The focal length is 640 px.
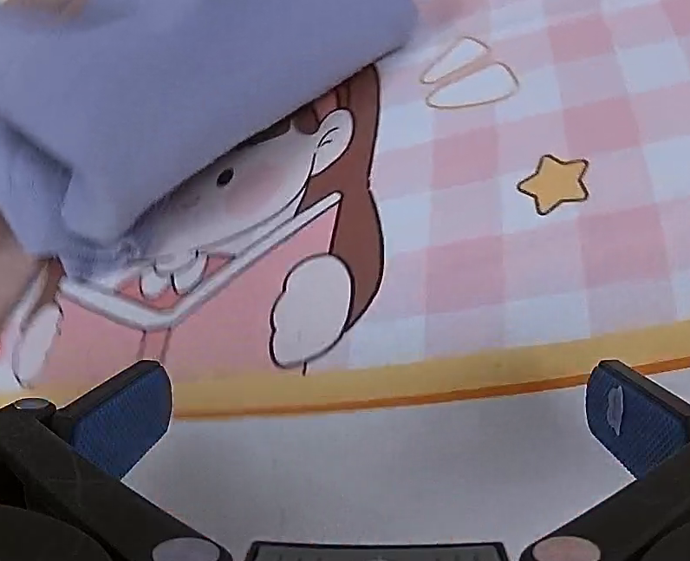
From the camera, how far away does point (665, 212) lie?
0.188 m

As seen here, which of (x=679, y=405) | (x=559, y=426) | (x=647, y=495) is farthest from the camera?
(x=559, y=426)

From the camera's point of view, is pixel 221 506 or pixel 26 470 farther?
pixel 221 506

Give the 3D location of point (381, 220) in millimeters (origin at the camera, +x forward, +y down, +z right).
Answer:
(241, -22, 14)

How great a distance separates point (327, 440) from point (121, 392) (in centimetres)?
9.8

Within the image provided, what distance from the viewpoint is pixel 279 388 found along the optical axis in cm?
21.7

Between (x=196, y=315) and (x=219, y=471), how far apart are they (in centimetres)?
7.2

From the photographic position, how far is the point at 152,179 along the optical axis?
0.823ft

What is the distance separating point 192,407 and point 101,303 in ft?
0.298

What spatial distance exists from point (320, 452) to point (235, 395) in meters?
0.043

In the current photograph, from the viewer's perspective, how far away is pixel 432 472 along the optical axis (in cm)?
17.6

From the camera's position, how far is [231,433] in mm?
214

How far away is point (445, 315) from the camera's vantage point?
20.5cm

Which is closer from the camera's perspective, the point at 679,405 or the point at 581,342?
the point at 679,405

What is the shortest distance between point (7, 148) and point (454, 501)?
307 millimetres

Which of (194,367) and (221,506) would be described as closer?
(221,506)

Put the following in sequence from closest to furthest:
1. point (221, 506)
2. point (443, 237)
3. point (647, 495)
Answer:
point (647, 495), point (221, 506), point (443, 237)

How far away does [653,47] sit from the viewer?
232 millimetres

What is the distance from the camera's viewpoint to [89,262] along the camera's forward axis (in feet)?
1.013

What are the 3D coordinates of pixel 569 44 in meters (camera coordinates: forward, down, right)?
(0.253, -0.100, 0.097)

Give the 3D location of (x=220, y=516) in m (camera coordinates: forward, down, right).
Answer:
(0.194, 0.075, -0.040)

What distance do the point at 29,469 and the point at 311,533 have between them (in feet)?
0.400

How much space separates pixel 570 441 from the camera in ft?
0.536
